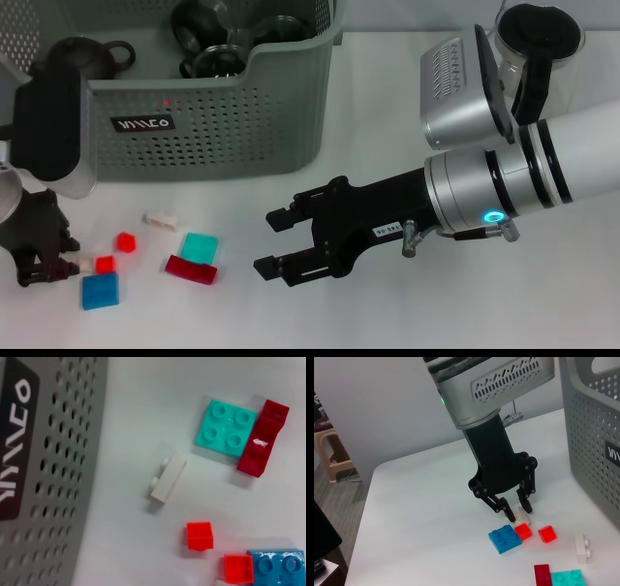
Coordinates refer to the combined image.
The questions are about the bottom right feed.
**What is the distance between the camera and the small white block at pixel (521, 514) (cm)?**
39.9 cm from the camera.

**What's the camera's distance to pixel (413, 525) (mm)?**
The depth is 449 mm.

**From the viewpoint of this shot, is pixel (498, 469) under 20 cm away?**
No.

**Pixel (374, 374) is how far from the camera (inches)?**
Around 23.2 in.

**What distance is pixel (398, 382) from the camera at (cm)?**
I'd estimate 60.5 cm.

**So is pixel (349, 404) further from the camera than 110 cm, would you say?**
No.

